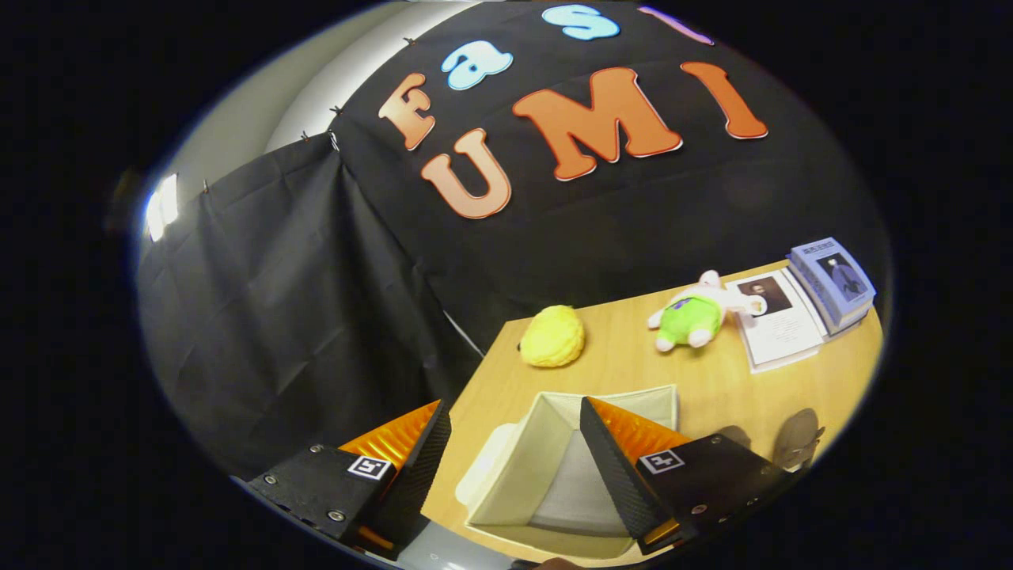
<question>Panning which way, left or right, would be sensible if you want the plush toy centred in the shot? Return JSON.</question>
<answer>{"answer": "right"}</answer>
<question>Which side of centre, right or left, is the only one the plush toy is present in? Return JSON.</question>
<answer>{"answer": "right"}</answer>
